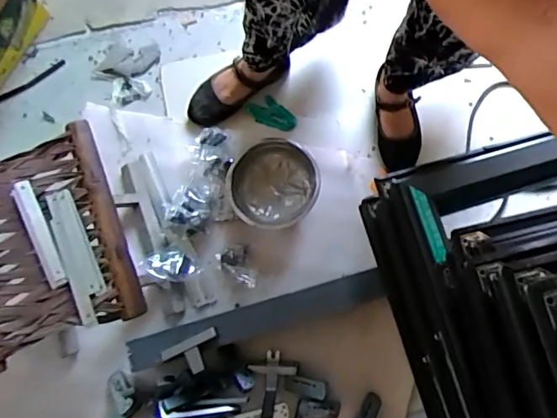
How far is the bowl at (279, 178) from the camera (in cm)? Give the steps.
Edges: (225, 182), (321, 182)
Real size ≈ 20.2 cm
Size in pixels = 321 − 225 = 96 px
Focal length ≈ 490 px
Distance from the camera = focal length × real size / size in pixels = 490 × 20.2 / 96 = 103.1 cm
